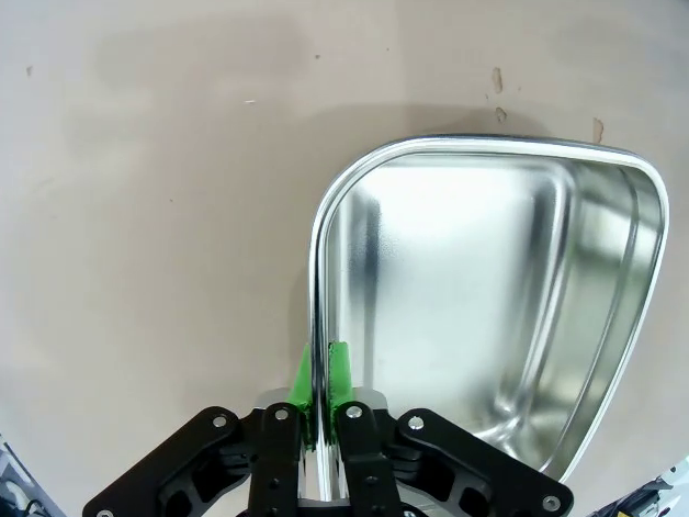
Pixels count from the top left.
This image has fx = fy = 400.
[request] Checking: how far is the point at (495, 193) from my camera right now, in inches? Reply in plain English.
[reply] Along the camera's viewing axis, the point at (495, 193) is 6.0in out.
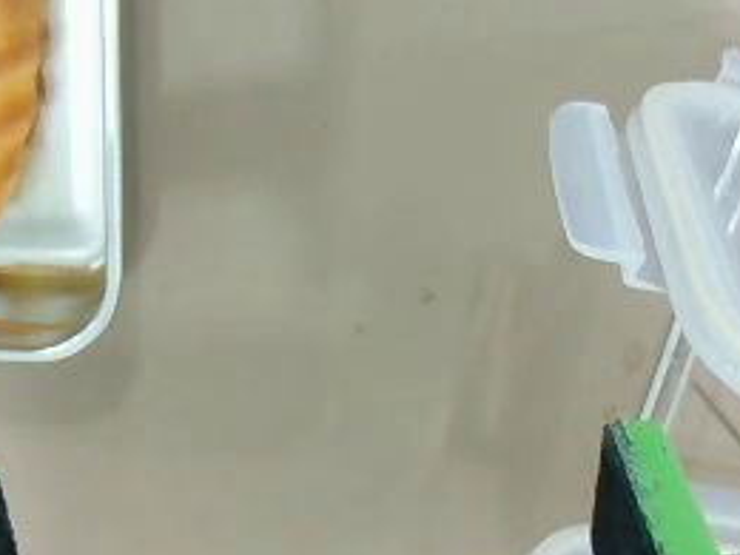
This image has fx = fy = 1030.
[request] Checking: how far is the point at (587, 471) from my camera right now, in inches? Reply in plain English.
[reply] Along the camera's viewing axis, the point at (587, 471) is 14.7in out.
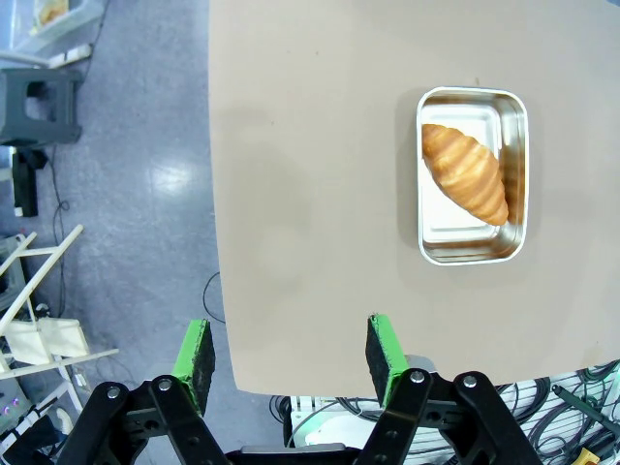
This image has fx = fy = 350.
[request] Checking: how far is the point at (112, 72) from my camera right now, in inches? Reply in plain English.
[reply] Along the camera's viewing axis, the point at (112, 72) is 49.4in out.
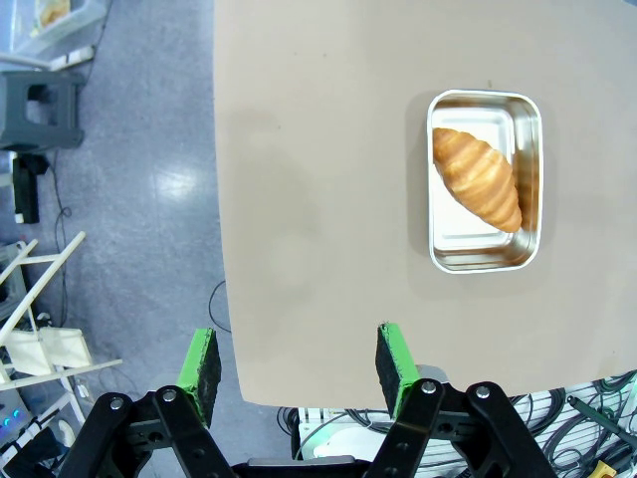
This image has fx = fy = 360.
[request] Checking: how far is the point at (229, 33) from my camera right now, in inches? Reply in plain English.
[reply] Along the camera's viewing axis, the point at (229, 33) is 14.2in out.
